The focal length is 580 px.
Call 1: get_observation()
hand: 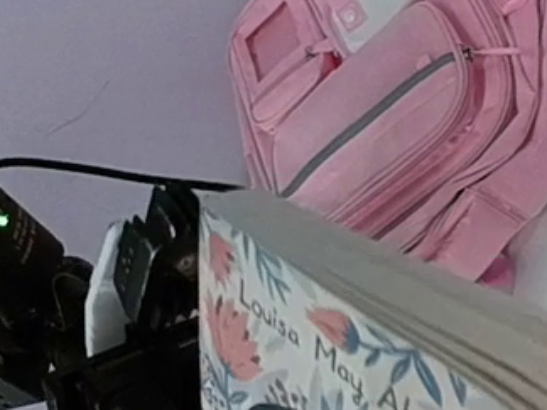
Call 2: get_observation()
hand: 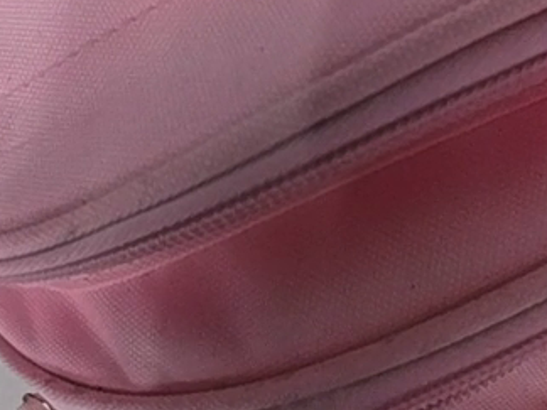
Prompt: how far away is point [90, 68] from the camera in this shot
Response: Roughly 119 mm.

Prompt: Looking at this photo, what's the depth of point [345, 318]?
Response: Roughly 108 mm.

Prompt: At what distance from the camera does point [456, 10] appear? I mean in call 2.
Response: Roughly 95 mm.

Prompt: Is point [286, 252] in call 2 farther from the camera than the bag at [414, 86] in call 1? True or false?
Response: False.

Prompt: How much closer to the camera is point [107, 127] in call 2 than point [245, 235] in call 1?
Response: 41 mm.

